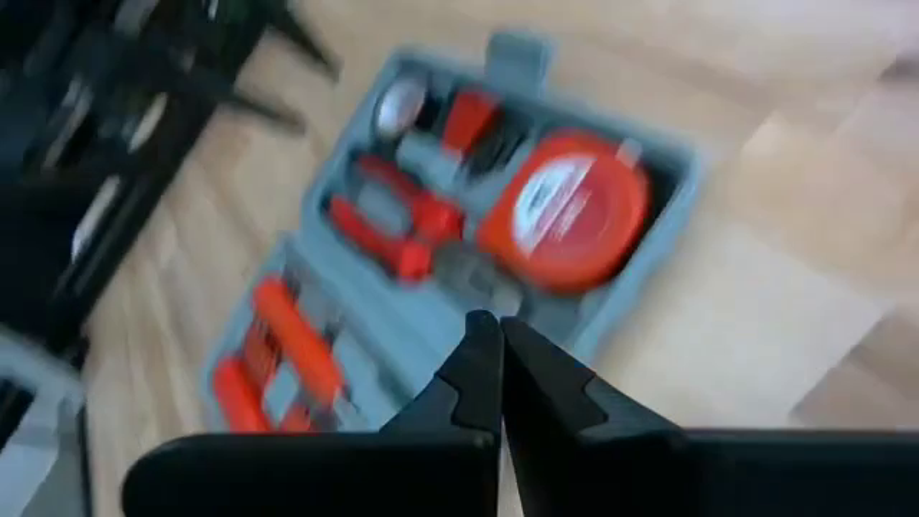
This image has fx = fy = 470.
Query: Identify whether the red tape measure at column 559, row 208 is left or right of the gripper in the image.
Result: That's right.
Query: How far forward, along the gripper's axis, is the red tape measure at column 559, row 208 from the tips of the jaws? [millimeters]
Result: About 82 mm.
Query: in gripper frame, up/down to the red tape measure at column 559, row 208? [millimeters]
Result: Should be 10 mm up.
